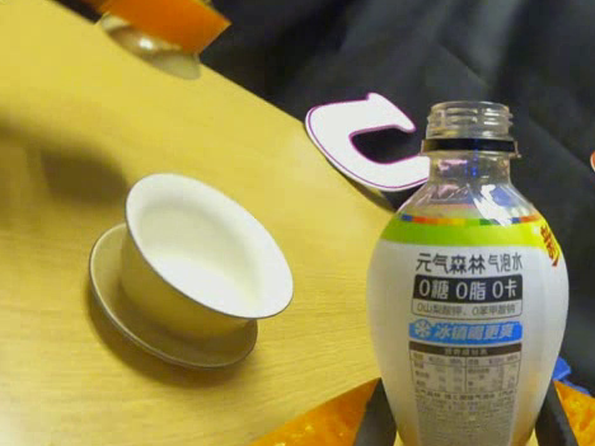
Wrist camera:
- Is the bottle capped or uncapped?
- The bottle is uncapped.
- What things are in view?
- Bottle, white cup, saucer, wooden table, dark cloth, white curved cutout, orange gripper parts
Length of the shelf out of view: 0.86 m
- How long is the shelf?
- The shelf is 0.86 m long.
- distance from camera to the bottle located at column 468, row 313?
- 91 mm.
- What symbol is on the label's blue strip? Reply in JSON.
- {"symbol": "snowflake"}
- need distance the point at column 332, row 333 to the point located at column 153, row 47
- 285 mm.
